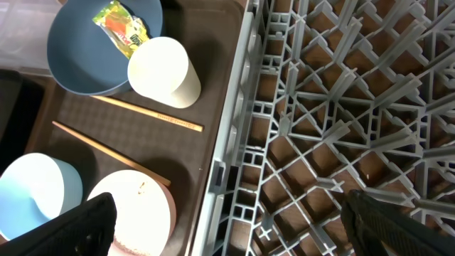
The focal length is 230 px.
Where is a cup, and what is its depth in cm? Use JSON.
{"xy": [163, 78], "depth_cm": 28.3}
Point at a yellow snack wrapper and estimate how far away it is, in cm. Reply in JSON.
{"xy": [122, 25], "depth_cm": 38.2}
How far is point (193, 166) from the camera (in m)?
0.325
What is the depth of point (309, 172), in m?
0.295
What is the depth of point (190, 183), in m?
0.320
